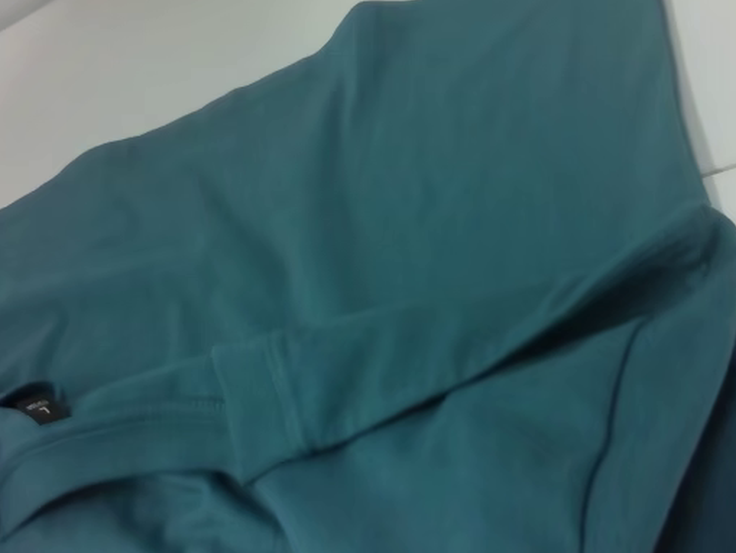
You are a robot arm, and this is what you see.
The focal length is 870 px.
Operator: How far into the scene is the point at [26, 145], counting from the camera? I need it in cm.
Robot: About 74.1 cm.
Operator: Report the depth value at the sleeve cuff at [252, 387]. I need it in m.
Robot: It's roughly 0.371 m from the lens.
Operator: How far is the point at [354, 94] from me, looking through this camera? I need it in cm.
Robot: That's 50.1 cm.
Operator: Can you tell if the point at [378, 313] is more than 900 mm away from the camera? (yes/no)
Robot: No
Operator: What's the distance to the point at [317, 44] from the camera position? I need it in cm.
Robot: 57.9 cm from the camera.
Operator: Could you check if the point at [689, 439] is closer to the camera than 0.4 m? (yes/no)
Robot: Yes
